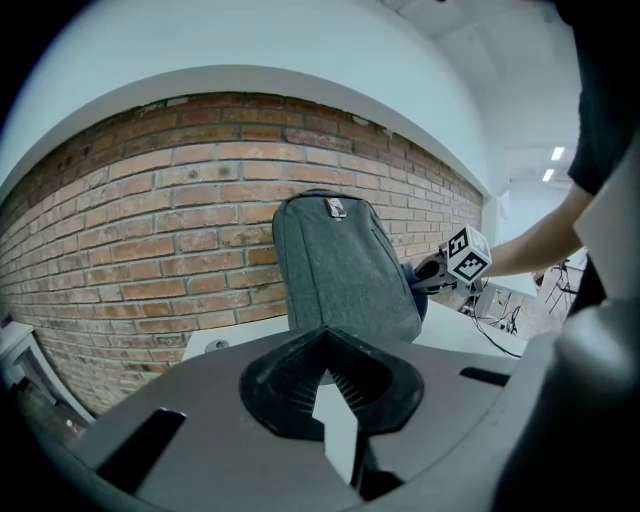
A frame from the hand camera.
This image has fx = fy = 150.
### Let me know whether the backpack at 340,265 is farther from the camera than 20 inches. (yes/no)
No

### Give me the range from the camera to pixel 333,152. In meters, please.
Looks like 0.437 meters.

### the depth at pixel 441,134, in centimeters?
Its depth is about 48.5 centimeters.

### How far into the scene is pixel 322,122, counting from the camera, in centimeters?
I'd say 39.8 centimeters.

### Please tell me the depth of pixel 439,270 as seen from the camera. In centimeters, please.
Estimated at 28.4 centimeters.

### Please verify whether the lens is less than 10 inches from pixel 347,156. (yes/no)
No

